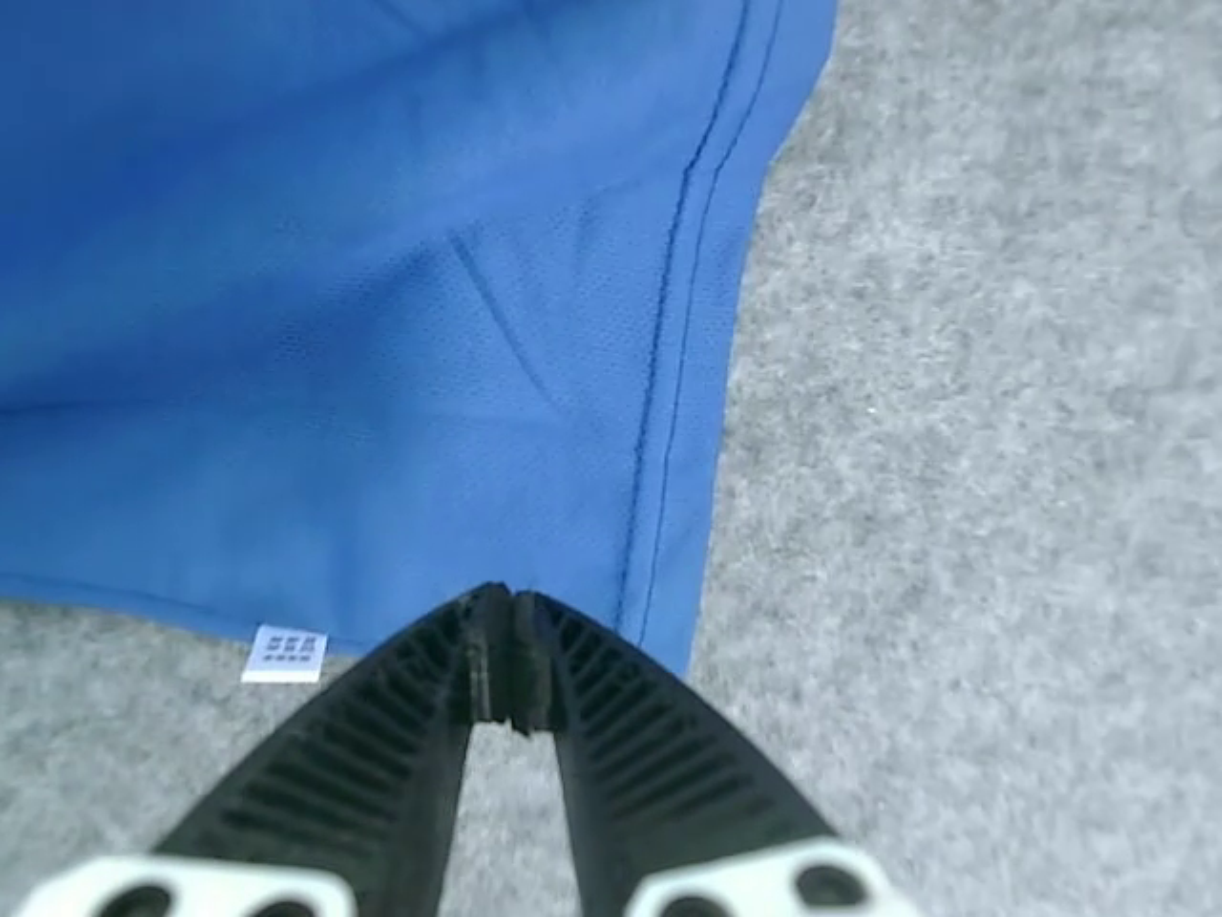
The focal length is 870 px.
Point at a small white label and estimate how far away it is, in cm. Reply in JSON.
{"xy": [283, 656], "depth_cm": 18.7}
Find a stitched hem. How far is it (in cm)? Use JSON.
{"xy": [659, 461], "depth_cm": 18.2}
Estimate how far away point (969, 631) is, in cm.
18.8
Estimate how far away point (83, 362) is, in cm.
16.8
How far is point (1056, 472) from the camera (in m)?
0.183
